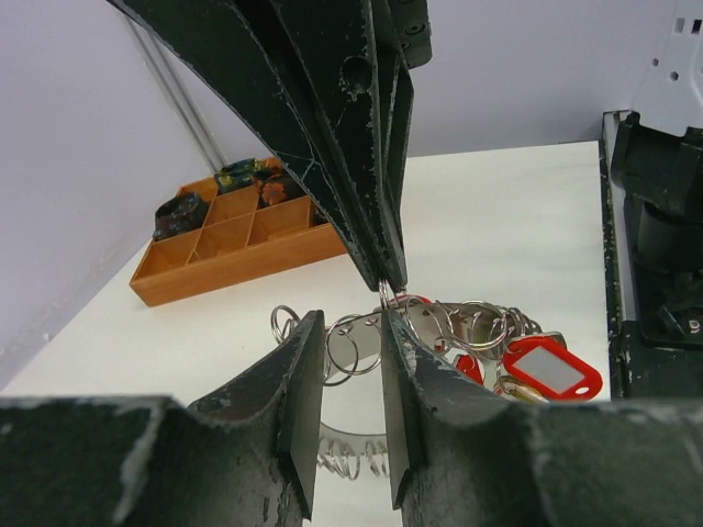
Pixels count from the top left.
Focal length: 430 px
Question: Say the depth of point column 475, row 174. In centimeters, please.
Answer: Somewhere near 60.4 centimeters.

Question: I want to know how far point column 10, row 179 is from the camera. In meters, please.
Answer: Approximately 0.587 meters.

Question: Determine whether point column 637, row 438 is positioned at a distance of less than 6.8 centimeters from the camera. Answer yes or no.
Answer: yes

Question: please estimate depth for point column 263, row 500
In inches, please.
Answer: 2.4 inches from the camera.

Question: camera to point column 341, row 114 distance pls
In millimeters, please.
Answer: I'd estimate 110 millimeters.

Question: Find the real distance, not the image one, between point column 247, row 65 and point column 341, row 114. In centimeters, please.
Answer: Roughly 2.5 centimeters in a straight line.

